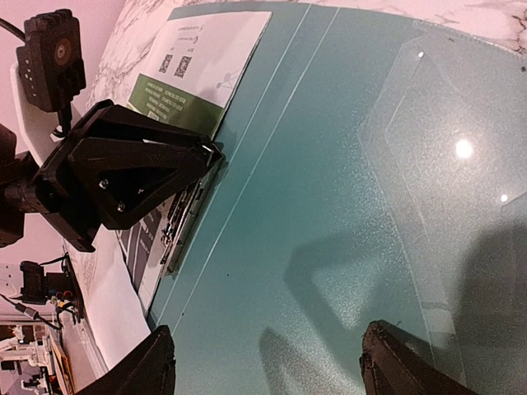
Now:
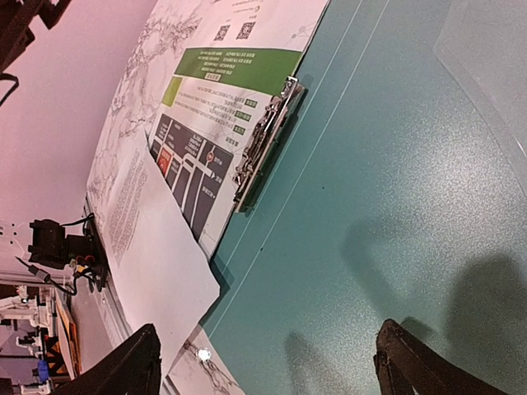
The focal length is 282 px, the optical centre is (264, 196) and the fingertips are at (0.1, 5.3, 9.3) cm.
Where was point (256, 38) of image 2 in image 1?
[189, 79]
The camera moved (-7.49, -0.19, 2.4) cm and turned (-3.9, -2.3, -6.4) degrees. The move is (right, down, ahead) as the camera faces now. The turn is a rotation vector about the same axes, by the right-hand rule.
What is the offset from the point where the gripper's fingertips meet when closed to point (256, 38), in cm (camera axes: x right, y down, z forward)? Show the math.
Same point in image 1: (189, 79)
Lens distortion: too large to triangulate
Depth ≈ 22.0 cm
Right of the camera ≈ -0.7 cm
Down from the camera ≈ -13.8 cm
Offset = (right, down, depth) - fingertips = (-0.7, -13.8, 22.0) - (0.1, 5.3, 9.3) = (-0.8, -19.1, 12.7) cm
If I closed now, would that point be between the fingertips? no
